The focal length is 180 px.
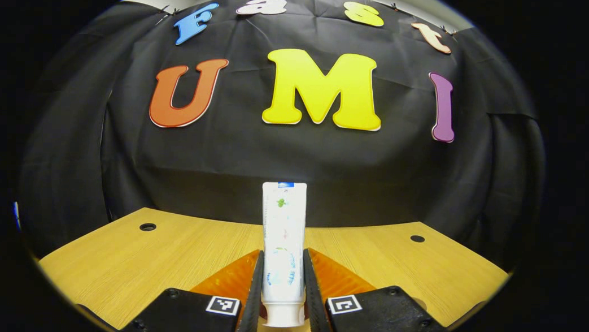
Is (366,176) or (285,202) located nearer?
(285,202)

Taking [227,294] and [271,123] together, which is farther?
[271,123]

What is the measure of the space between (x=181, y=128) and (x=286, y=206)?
506mm

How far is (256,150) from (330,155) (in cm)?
20.2

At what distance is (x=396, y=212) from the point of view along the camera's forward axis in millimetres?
515

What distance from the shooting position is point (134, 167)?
17.62 inches

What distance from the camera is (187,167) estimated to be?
1.528ft

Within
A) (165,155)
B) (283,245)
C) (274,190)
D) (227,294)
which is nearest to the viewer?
(227,294)

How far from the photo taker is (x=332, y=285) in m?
0.081

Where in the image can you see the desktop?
[112, 265]

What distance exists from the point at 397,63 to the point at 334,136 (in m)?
0.441

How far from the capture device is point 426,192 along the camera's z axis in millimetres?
500

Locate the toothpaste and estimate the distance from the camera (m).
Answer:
(283, 242), 0.116 m

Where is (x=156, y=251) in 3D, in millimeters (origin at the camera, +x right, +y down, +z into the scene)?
(-296, 202, 259)

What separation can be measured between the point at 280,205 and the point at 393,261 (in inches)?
14.25

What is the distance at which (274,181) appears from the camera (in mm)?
483

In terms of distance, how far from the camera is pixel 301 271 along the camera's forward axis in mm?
104

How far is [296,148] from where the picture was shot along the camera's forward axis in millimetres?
482

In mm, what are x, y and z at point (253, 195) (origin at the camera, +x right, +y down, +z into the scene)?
(-113, 92, 486)
